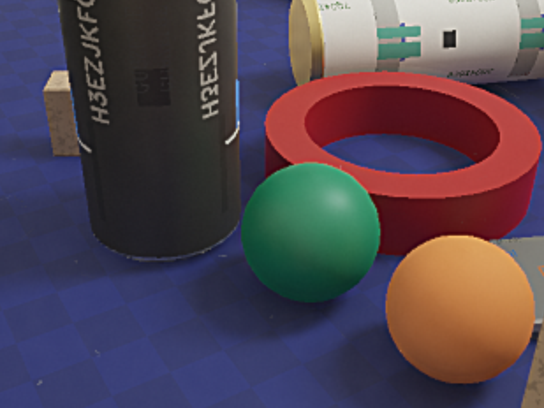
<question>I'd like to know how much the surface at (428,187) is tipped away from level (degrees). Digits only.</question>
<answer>0</answer>
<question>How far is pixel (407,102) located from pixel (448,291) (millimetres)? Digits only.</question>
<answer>152</answer>
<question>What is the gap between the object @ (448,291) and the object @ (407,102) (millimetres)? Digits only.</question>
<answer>30</answer>
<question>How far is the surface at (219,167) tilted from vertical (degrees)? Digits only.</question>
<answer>0</answer>
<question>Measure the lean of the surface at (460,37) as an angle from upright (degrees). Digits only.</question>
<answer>16</answer>
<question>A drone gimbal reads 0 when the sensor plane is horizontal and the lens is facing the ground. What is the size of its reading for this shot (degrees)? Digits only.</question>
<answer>57</answer>
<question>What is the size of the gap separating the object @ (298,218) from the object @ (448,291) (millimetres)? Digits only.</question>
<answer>11</answer>
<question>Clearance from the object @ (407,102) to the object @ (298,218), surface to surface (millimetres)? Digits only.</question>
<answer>4</answer>
